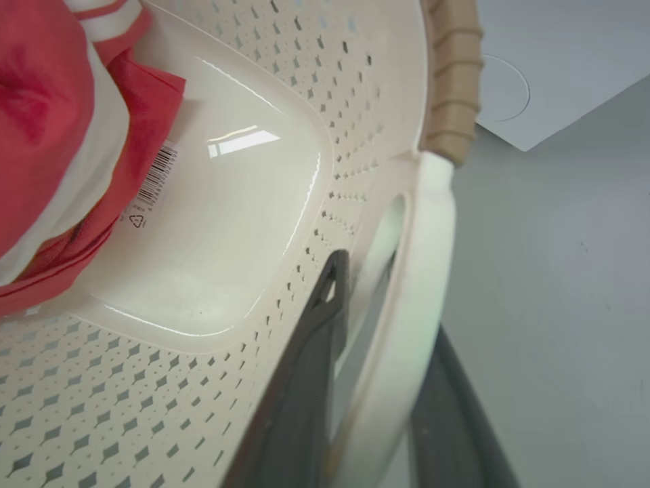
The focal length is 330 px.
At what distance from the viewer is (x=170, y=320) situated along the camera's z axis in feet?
0.839

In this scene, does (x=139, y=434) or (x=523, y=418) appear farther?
(x=523, y=418)

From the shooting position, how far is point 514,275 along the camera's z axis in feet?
1.523

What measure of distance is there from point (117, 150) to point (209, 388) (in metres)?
0.153

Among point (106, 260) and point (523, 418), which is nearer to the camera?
point (106, 260)

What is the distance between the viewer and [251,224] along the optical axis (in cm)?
25.9

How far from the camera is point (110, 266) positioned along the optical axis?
250 millimetres

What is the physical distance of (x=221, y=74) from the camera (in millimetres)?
250

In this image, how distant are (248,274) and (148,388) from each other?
0.306 feet

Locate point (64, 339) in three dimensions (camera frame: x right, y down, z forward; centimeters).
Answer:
(-16.5, 6.1, 22.5)

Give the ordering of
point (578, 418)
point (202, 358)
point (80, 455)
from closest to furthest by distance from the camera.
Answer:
point (80, 455) < point (202, 358) < point (578, 418)

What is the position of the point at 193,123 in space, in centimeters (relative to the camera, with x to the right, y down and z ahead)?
(-9.5, -8.8, 25.2)

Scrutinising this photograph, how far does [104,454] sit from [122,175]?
0.160 metres

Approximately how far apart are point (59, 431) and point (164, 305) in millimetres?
96

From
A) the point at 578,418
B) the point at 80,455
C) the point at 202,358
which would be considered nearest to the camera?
the point at 80,455

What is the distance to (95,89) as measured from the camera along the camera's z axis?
0.590 ft

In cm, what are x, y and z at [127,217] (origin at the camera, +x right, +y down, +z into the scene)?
(-14.0, -1.9, 25.0)

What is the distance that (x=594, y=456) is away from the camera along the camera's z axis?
0.408 m

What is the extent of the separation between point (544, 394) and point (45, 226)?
0.557 metres

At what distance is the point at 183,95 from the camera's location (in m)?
0.236

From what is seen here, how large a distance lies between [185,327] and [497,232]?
41.5cm

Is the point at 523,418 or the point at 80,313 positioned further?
the point at 523,418

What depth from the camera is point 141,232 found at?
25.4 centimetres
